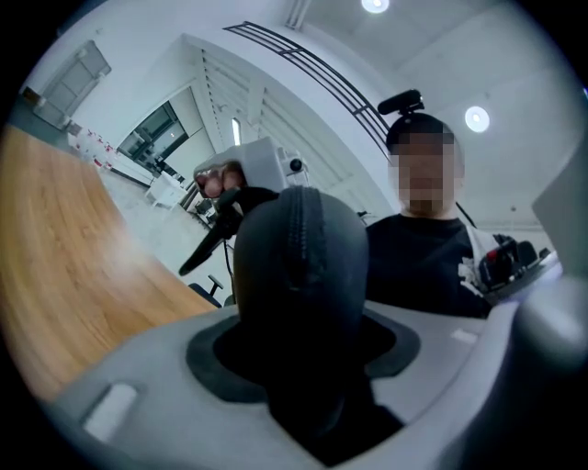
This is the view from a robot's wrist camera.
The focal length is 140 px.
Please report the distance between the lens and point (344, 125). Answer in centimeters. 127.9 cm.
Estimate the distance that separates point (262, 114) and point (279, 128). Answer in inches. 14.9 in.
